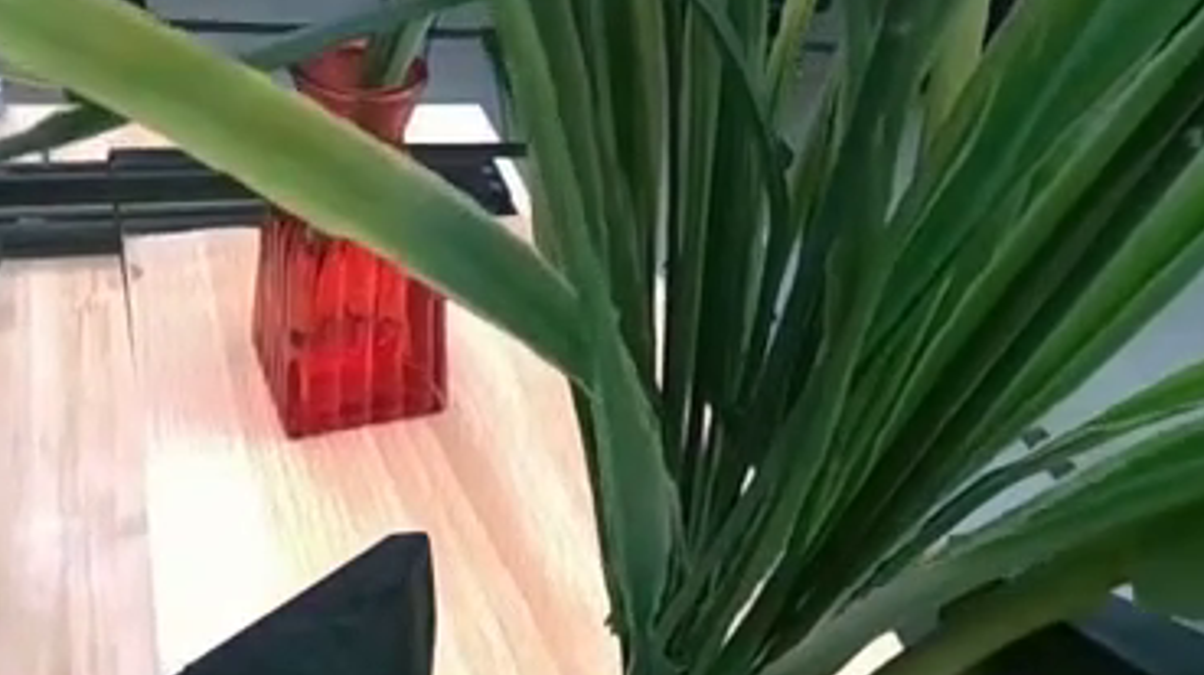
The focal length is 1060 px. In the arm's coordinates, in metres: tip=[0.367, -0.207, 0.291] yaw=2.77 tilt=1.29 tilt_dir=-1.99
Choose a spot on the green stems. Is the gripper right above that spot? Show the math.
Green stems: pixel (781, 360)
Going straight down, the gripper lands at: (705, 571)
Gap right in the image ~ 0.000 m
Gap up in the image ~ -0.001 m
Image right, in the arm's axes = (cos(yaw), sin(yaw)) = (cos(2.77), sin(2.77)) = (-0.932, 0.363)
Image up, in the arm's axes = (-sin(yaw), cos(yaw)) = (-0.363, -0.932)
Move = gap right * image right + gap up * image up = 0.000 * (-0.932, 0.363) + (-0.001) * (-0.363, -0.932) = (0.000, 0.001) m
Target = tip + move = (0.367, -0.207) + (0.000, 0.001) = (0.367, -0.206) m
Distance to move = sqrt(0.000**2 + 0.001**2) = 0.001 m
Lined up (within 0.02 m)? 0.001 < 0.02, so yes
